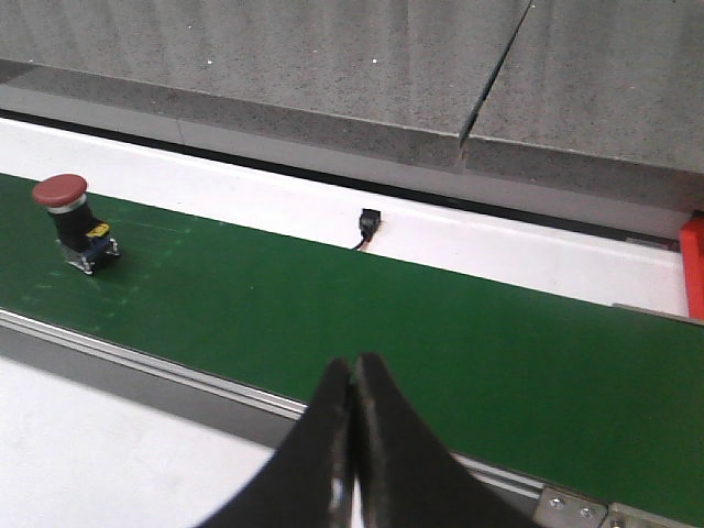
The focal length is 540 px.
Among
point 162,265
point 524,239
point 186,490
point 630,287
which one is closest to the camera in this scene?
point 186,490

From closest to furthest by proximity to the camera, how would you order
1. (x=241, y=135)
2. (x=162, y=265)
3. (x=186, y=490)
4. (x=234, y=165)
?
(x=186, y=490) → (x=162, y=265) → (x=241, y=135) → (x=234, y=165)

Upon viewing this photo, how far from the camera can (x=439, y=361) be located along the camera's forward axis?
0.361 m

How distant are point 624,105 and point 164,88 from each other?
0.510 metres

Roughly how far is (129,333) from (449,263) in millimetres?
297

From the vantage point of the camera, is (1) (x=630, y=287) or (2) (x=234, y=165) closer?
(1) (x=630, y=287)

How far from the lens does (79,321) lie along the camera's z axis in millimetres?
399

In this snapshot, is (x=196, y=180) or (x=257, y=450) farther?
(x=196, y=180)

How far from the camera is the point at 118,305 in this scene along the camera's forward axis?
0.410m

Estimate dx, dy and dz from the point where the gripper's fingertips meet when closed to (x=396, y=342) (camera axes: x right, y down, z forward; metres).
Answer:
(0.030, 0.031, 0.258)

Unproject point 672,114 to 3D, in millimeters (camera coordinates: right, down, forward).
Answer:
(325, -137, 549)

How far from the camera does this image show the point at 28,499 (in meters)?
0.371

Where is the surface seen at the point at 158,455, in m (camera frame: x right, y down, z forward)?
(-0.136, 0.147, 0.392)

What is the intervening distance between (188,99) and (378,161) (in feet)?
0.776

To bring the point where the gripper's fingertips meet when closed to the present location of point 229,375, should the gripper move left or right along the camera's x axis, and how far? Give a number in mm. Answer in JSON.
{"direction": "left", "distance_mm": 82}

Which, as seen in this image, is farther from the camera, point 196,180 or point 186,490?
point 196,180

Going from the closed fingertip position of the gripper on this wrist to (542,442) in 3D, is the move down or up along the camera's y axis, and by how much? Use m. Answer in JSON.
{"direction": "down", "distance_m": 0.079}

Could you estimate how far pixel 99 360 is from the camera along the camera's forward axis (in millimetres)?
395

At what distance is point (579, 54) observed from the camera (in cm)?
67.6

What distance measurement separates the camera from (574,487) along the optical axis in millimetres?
295

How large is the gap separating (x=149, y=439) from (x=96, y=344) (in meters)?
0.080

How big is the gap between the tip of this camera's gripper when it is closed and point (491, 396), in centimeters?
24.7

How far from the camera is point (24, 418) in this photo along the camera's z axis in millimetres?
419

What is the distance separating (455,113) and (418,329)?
0.909ft

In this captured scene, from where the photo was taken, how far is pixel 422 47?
0.708m

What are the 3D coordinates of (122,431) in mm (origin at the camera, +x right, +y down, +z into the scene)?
(-169, 134, 407)

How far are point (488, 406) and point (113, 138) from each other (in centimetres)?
64.3
